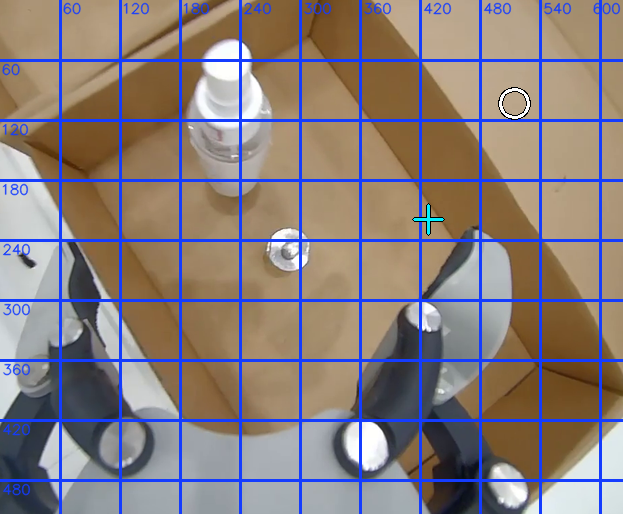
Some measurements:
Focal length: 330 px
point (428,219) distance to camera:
0.254 m.
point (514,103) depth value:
0.216 m.
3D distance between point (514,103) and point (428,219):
0.093 m.
